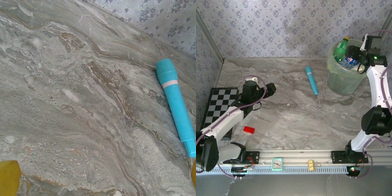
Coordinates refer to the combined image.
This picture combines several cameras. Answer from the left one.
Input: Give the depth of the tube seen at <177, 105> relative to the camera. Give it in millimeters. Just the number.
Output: 397
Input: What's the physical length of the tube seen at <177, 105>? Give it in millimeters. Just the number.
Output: 233
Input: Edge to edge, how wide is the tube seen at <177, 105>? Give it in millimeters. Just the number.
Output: 36
